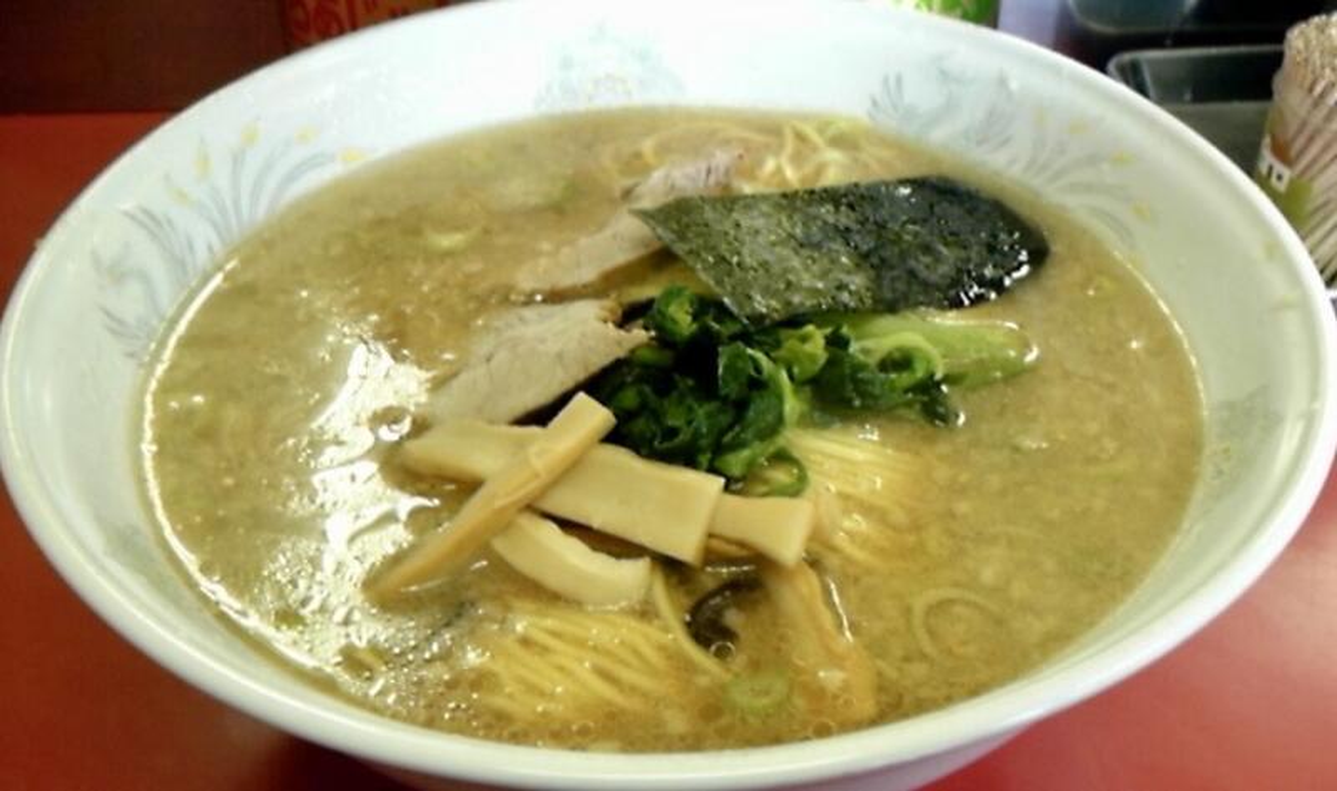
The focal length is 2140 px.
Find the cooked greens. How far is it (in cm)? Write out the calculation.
Position in the image: (787, 380)
Opposite edges: (600, 400), (1031, 350)
Size in the image = sqrt((1031 - 600)**2 + (400 - 350)**2) = 434 px
Physical size ~ 7.3 cm
Depth = focal length * physical size / size in the image = 2140 * 7.3 / 434 = 36.0 cm
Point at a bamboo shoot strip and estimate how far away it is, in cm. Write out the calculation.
Position in the image: (585, 484)
Opposite edges: (405, 443), (709, 520)
Size in the image = sqrt((709 - 405)**2 + (520 - 443)**2) = 314 px
Physical size ~ 4.9 cm
Depth = focal length * physical size / size in the image = 2140 * 4.9 / 314 = 33.4 cm
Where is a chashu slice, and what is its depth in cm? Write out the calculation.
Position in the image: (627, 226)
Opposite edges: (525, 291), (741, 149)
Size in the image = sqrt((741 - 525)**2 + (291 - 149)**2) = 258 px
Physical size ~ 4.8 cm
Depth = focal length * physical size / size in the image = 2140 * 4.8 / 258 = 39.8 cm
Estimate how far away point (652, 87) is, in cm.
45.0
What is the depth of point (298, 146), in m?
0.42
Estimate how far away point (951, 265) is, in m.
0.39
